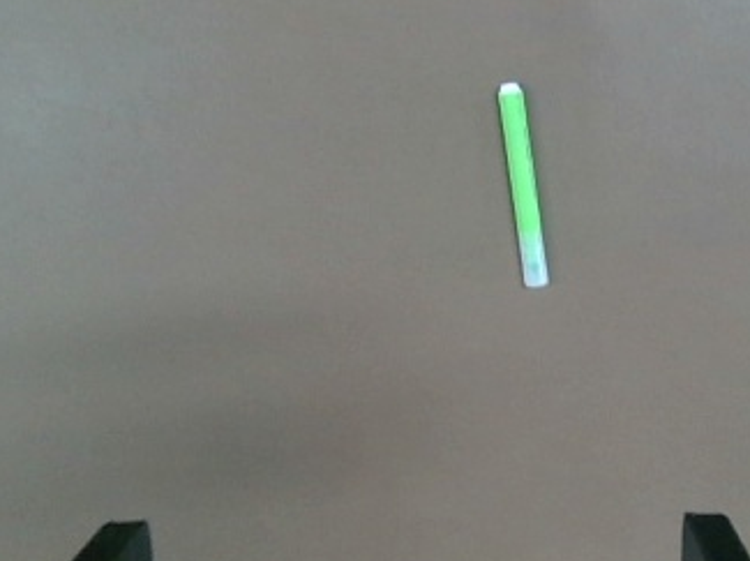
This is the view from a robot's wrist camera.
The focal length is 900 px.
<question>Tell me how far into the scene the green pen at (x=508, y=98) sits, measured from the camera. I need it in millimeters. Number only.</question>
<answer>579</answer>
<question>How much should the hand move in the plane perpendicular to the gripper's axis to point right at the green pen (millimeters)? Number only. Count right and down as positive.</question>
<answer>[29, -88]</answer>
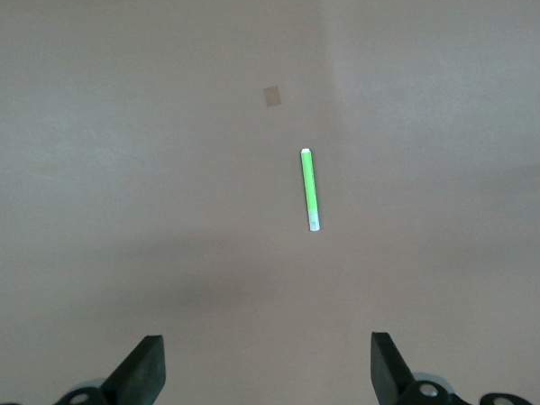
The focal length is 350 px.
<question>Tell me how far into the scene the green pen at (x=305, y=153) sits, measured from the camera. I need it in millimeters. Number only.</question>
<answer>556</answer>
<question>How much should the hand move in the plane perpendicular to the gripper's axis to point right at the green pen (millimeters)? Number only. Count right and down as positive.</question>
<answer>[32, -113]</answer>
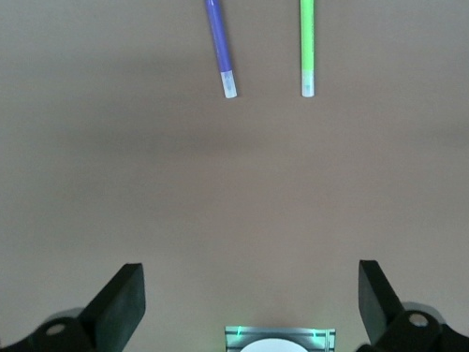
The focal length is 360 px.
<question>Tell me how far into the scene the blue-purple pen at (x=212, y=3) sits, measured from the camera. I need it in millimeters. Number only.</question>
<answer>444</answer>
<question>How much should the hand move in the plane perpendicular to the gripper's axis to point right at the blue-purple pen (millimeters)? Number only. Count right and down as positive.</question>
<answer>[-69, -194]</answer>
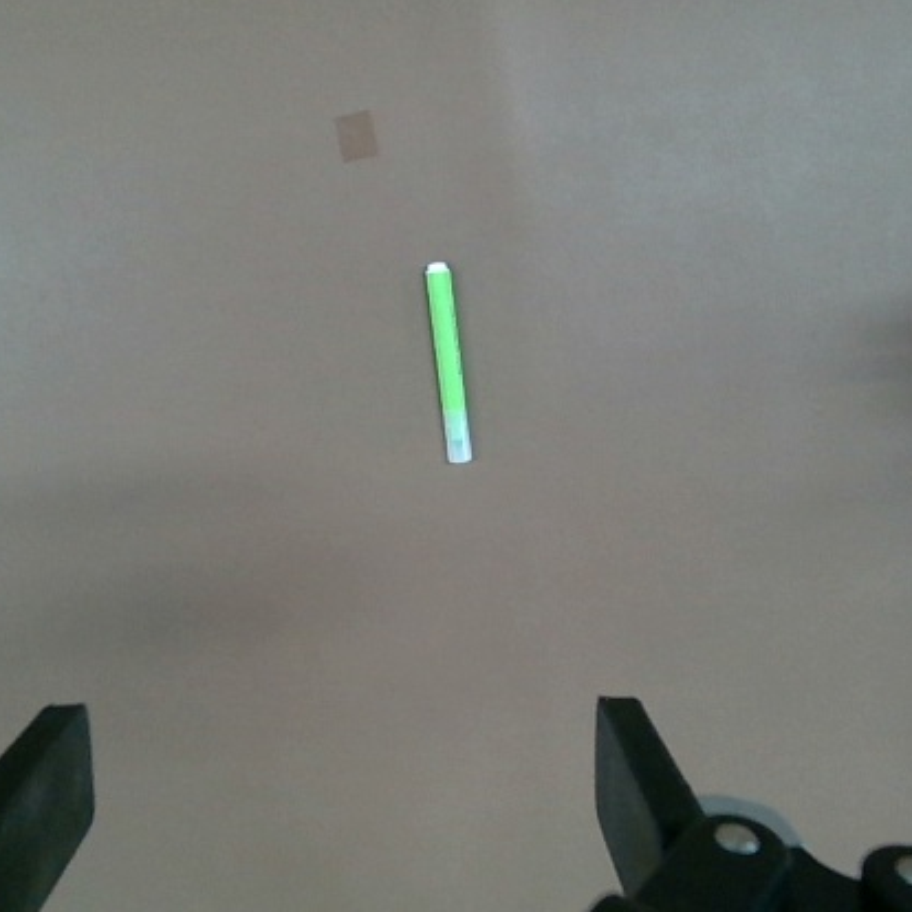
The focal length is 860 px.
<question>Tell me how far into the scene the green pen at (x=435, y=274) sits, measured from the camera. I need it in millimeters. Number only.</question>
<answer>559</answer>
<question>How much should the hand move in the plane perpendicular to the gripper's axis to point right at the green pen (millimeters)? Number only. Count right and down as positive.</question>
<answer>[32, -105]</answer>
